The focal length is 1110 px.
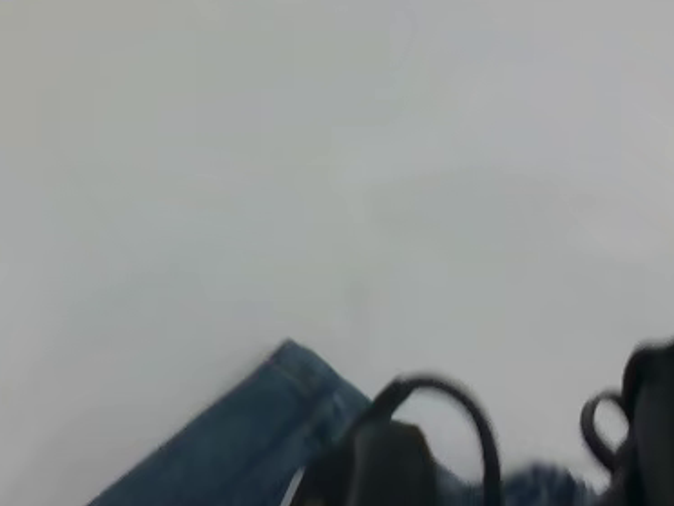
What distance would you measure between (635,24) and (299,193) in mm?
233

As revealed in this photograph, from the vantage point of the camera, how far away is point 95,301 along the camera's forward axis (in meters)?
0.465

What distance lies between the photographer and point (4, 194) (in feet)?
1.592

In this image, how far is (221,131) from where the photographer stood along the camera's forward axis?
0.533 meters

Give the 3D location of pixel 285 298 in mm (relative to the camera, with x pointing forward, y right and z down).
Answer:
(486, -23, 20)

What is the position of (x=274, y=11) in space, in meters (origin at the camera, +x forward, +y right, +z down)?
(0.576, -0.033, -0.126)

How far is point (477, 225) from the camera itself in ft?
1.756

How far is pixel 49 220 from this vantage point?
484 mm

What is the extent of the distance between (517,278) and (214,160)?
0.499 ft

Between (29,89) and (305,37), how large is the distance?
0.144m

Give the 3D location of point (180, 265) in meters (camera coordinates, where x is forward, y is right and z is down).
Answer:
(0.485, -0.069, 0.006)

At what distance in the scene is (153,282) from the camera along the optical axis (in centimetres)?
47.7

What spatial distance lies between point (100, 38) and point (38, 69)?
35mm

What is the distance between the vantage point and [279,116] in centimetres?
54.6

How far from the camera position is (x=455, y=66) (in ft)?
1.924

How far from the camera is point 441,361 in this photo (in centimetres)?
48.6

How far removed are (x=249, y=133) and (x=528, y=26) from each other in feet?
0.580

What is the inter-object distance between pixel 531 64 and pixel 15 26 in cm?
26.8
